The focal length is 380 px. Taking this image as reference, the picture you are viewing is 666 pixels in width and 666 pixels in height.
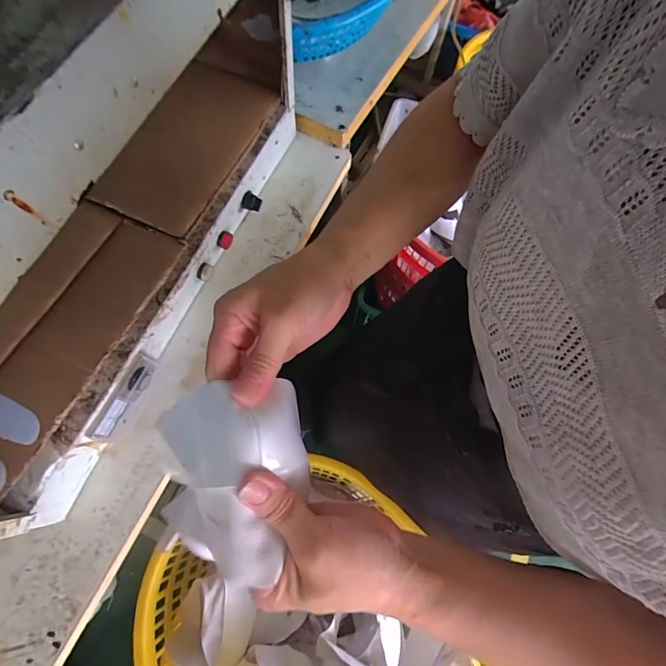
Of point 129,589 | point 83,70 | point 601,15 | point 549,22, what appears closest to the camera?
point 601,15

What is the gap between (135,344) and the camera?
1.689ft

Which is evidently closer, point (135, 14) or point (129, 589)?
point (135, 14)

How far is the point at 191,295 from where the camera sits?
0.603m

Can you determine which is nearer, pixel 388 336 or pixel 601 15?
pixel 601 15

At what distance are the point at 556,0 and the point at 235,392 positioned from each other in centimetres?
27.4

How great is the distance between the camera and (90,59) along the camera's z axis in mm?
290

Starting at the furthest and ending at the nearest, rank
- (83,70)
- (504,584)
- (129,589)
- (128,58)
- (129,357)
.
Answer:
(129,589) > (129,357) > (128,58) > (83,70) > (504,584)

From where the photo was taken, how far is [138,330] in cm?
51.8

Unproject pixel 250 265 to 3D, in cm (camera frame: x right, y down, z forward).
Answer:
(-14.3, -11.8, 65.2)

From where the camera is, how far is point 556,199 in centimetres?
19.6

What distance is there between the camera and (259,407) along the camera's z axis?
230 mm

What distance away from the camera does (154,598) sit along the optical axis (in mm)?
619

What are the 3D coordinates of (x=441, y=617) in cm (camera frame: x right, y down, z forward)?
(6.4, 16.7, 22.0)

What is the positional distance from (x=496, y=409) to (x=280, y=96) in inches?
25.25

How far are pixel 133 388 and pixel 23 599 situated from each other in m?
0.294

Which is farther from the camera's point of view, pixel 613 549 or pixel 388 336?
pixel 388 336

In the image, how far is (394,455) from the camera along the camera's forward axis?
16.96 inches

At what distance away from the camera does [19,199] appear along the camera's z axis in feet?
0.908

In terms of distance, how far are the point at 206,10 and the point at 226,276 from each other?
35.0 cm

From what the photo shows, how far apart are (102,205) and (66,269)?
0.368 ft

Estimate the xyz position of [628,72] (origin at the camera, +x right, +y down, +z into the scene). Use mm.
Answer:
(126, -111, 160)

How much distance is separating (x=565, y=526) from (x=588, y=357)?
0.332ft
